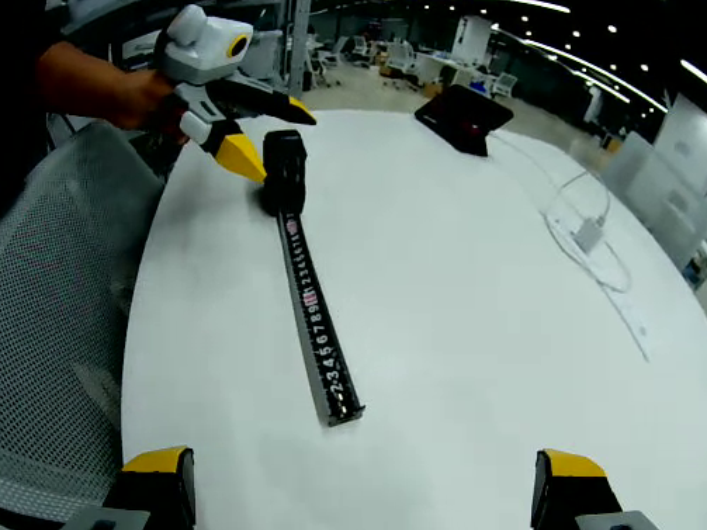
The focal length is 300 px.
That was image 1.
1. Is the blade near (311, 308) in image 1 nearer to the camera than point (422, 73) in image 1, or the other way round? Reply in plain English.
Measured from the camera, the closer of point (422, 73) in image 1 and the blade near (311, 308) in image 1 is the blade near (311, 308) in image 1.
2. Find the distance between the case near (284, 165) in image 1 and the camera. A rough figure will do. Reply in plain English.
The photo places the case near (284, 165) in image 1 at a depth of 299 millimetres.
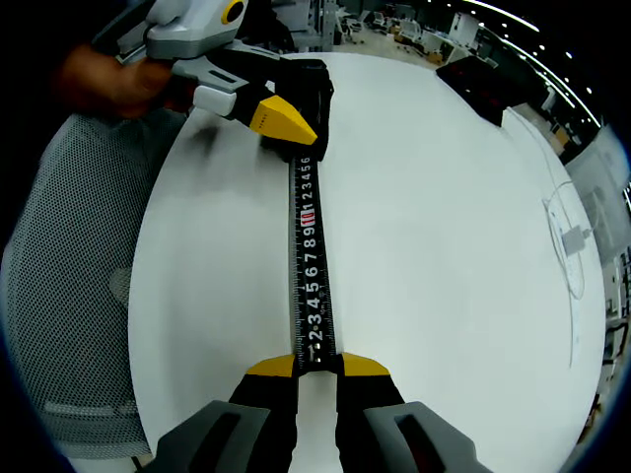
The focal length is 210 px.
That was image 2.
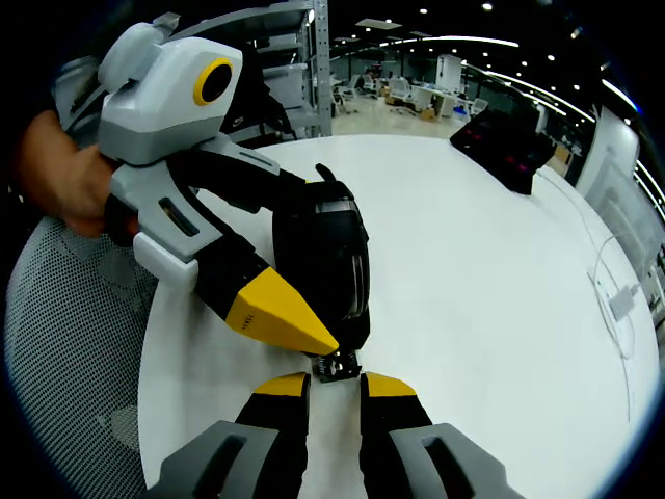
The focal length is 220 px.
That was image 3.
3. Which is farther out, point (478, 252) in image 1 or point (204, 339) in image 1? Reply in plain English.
Checking point (478, 252) in image 1 against point (204, 339) in image 1, the farther from the camera turns out to be point (478, 252) in image 1.
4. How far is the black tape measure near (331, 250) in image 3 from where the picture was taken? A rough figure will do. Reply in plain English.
The camera is separated from the black tape measure near (331, 250) in image 3 by 99 millimetres.
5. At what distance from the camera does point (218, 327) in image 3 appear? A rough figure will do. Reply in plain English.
Along the camera's viewing axis, point (218, 327) in image 3 is 154 millimetres out.
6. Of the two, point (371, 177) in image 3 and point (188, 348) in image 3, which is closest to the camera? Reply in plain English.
Comparing point (371, 177) in image 3 with point (188, 348) in image 3, the nearer to the camera is point (188, 348) in image 3.
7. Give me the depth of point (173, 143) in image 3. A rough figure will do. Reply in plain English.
The camera's distance to point (173, 143) in image 3 comes out to 85 millimetres.
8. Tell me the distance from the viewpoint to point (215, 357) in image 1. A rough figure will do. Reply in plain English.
The photo places point (215, 357) in image 1 at a depth of 204 millimetres.
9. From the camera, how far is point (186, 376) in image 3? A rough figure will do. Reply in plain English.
Point (186, 376) in image 3 lies at roughly 125 millimetres from the camera.
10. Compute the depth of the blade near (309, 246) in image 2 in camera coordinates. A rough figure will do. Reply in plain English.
The distance from the camera to the blade near (309, 246) in image 2 is 129 millimetres.
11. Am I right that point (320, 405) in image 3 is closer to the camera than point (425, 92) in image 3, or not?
yes
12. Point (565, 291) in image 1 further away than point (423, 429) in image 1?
yes
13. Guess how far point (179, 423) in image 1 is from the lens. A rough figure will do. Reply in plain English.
The camera is separated from point (179, 423) in image 1 by 163 millimetres.
